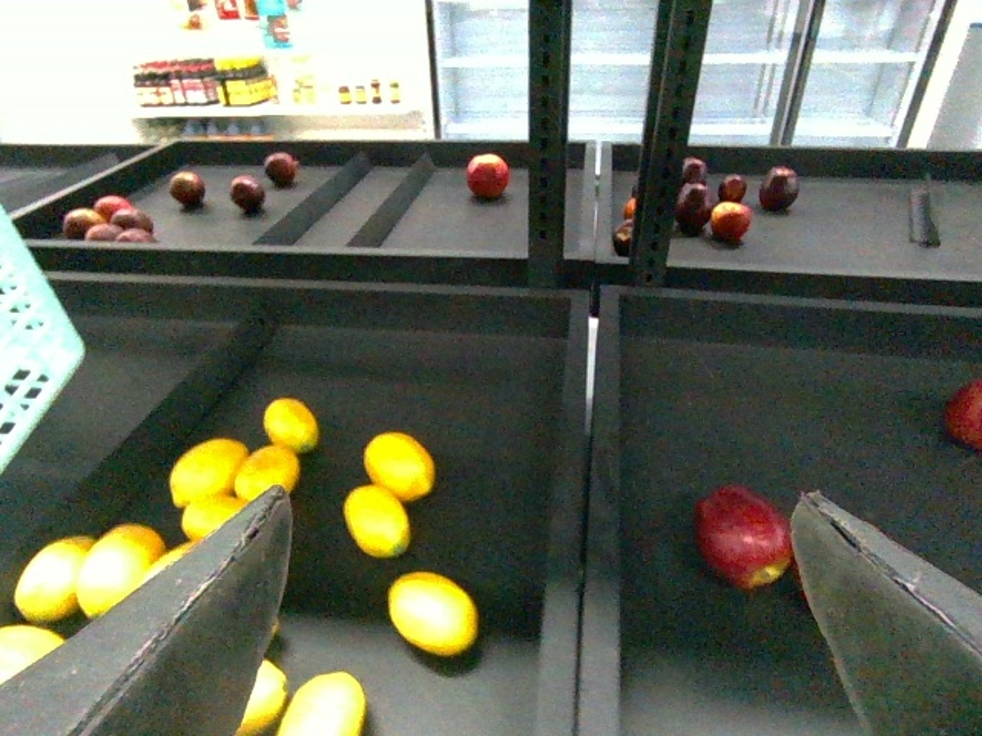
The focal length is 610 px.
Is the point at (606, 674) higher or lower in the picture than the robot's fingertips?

lower

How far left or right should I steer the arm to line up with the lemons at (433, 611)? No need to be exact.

left: 6 cm

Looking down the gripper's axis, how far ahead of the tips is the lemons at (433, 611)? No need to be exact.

roughly 26 cm

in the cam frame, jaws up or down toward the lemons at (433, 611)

down

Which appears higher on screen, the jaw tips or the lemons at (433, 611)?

the jaw tips

